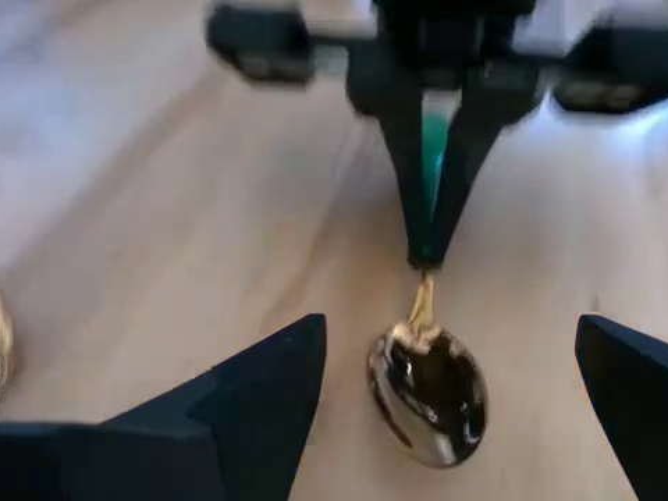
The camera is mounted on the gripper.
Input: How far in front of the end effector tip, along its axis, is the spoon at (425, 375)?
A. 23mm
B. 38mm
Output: A.
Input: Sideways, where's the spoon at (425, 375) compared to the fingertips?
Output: 2mm to the left.
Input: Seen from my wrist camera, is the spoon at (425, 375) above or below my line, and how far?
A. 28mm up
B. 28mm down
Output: B.
